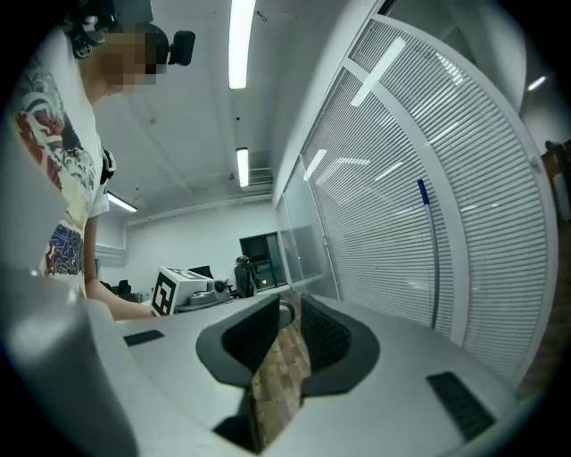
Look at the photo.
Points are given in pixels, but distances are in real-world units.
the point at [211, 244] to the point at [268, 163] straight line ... 3.04 m.
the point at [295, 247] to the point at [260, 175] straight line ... 2.38 m.
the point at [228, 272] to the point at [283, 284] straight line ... 1.85 m.
